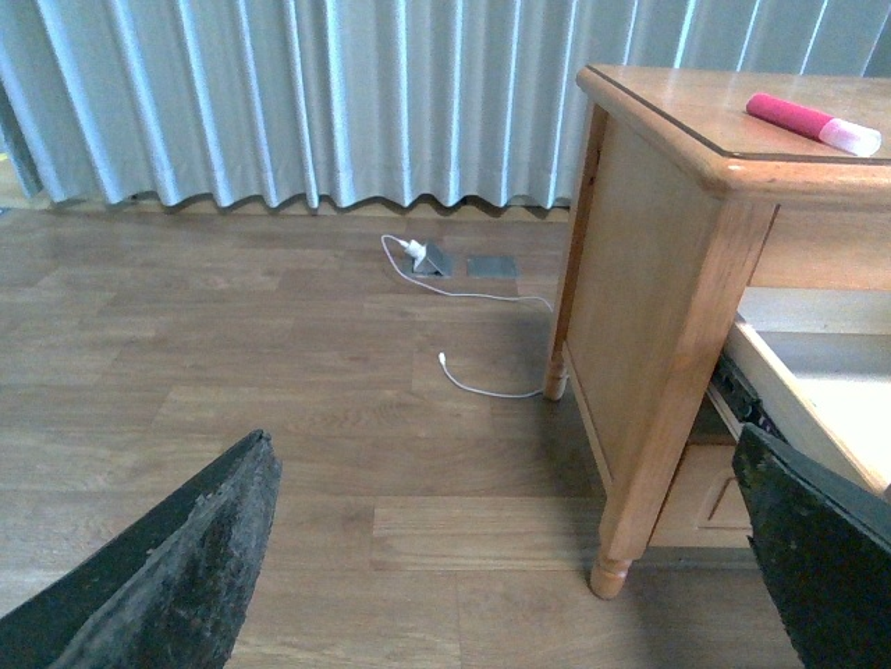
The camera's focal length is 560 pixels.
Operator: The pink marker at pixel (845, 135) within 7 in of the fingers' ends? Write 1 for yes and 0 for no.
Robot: 0
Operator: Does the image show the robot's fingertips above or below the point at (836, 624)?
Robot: above
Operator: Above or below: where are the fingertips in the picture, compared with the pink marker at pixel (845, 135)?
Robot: below
